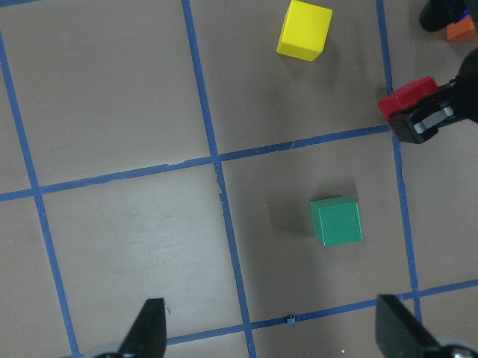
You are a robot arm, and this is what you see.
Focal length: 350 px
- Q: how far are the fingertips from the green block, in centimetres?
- 27.7 centimeters
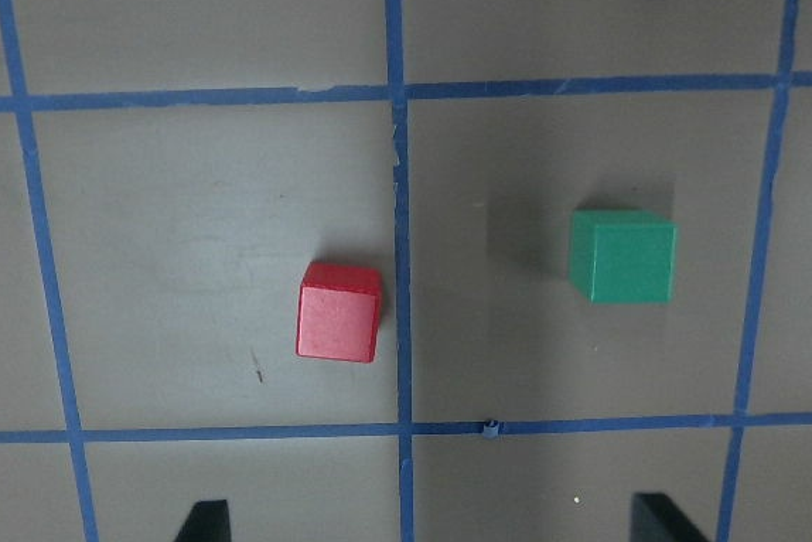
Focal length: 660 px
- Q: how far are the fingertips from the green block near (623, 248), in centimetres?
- 27.3 centimeters
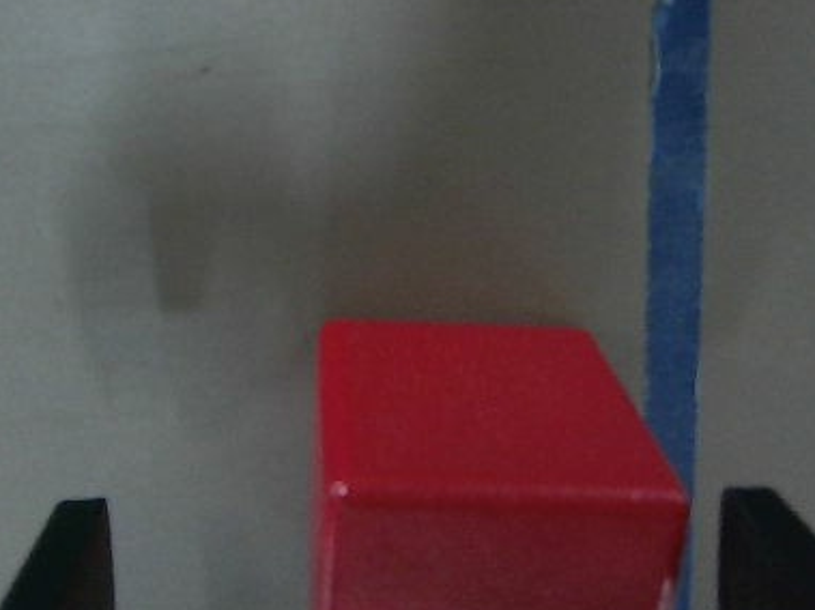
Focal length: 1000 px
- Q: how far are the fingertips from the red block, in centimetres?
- 2.9 centimeters
